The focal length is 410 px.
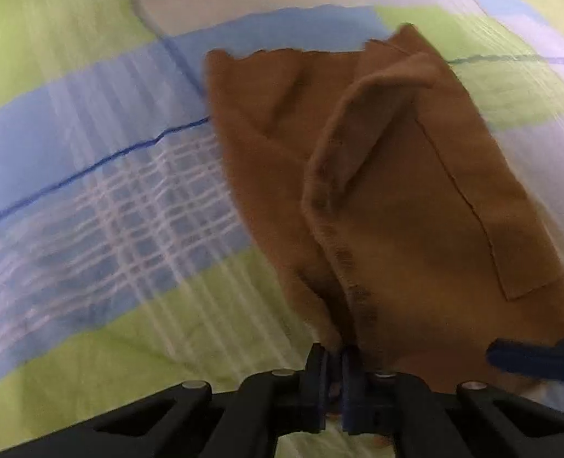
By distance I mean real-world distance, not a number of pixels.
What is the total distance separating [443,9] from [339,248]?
0.891 feet

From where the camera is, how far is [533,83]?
28.1cm

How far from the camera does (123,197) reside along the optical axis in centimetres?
16.6

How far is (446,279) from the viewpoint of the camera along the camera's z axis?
161 mm

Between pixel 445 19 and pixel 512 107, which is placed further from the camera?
pixel 445 19

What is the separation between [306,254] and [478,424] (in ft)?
0.319

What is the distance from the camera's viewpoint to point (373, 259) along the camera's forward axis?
159mm

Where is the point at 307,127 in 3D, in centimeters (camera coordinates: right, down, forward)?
(1.1, -4.9, 19.4)

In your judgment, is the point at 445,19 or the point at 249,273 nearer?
the point at 249,273

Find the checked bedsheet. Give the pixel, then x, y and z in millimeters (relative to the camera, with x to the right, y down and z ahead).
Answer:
(65,149), at (-103, -39, 172)

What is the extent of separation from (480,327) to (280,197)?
0.100 metres

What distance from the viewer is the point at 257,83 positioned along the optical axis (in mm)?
203

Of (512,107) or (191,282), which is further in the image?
(512,107)

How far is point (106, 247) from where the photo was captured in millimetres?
155

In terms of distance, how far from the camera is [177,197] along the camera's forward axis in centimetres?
17.1

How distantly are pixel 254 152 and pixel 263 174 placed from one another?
0.038 ft

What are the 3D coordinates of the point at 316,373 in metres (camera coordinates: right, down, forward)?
(0.009, 0.039, 0.105)

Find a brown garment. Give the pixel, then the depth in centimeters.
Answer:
[393,187], 17.8 centimeters

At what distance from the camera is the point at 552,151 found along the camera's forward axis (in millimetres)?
244
